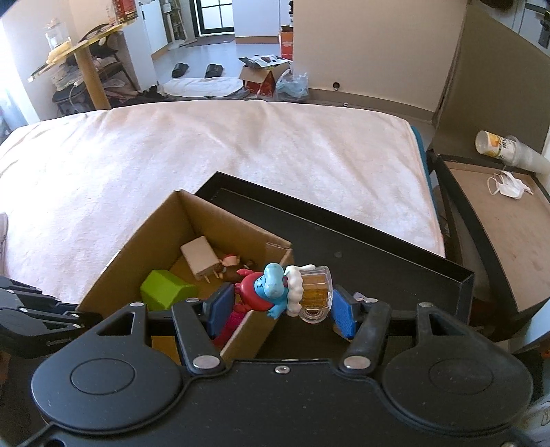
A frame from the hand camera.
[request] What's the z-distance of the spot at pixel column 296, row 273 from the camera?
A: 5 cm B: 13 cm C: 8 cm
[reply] B
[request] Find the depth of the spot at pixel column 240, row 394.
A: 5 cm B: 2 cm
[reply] A
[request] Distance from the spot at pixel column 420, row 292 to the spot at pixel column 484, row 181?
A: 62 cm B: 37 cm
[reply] B
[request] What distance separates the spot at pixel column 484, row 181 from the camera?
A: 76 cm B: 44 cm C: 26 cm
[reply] B
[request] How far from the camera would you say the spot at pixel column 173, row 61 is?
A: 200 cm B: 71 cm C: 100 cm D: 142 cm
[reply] A
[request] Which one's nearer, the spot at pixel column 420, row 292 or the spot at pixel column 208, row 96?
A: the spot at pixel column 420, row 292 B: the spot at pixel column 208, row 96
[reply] A
